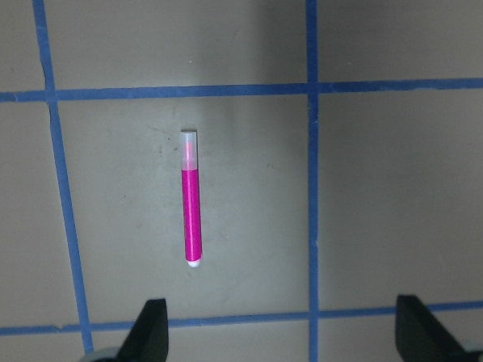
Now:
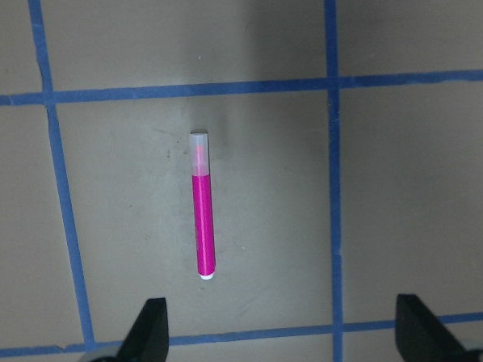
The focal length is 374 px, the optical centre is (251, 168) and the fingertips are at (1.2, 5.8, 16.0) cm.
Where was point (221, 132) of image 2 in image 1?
[209, 131]
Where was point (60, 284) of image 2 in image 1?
[58, 269]
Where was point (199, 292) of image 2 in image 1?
[186, 278]
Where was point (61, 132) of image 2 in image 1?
[62, 128]
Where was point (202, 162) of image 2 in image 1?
[191, 157]
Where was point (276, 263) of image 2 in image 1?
[258, 253]
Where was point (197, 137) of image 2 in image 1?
[187, 135]
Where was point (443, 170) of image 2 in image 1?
[413, 171]
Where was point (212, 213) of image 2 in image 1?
[199, 205]
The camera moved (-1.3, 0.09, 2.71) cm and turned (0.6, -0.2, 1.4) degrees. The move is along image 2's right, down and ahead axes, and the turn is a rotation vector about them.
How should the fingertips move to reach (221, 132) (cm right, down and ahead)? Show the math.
Same point in image 1: (209, 131)
Lens distortion: small, but the point shifts too little to triangulate reliably
Depth ≈ 31.5 cm
Right of the camera = (x − centre x) × depth / focal length = (221 − 251) × 31.5 / 374 = -2.5 cm
Down from the camera = (y − centre y) × depth / focal length = (132 − 168) × 31.5 / 374 = -3.0 cm
From the fingertips = (right, down, depth) − fingertips = (-2.5, -3.0, 31.5) − (1.2, 5.8, 16.0) = (-3.7, -8.8, 15.5) cm
Would closing now pinch that exact spot? no
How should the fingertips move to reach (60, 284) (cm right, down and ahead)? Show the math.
Same point in image 1: (58, 269)
Lens distortion: small
Without the rotation = (58, 269) rotated by (-0.6, 0.2, -1.4) degrees = (62, 278)
Disparity in y = 278 − 284 = -6 px, too small to triangulate
Depth ≈ 34.3 cm
Right of the camera = (x − centre x) × depth / focal length = (60 − 251) × 34.3 / 374 = -17.5 cm
Down from the camera = (y − centre y) × depth / focal length = (284 − 168) × 34.3 / 374 = 10.6 cm
From the fingertips = (right, down, depth) − fingertips = (-17.5, 10.6, 34.3) − (1.2, 5.8, 16.0) = (-18.7, 4.8, 18.3) cm
Would closing now pinch that exact spot? no
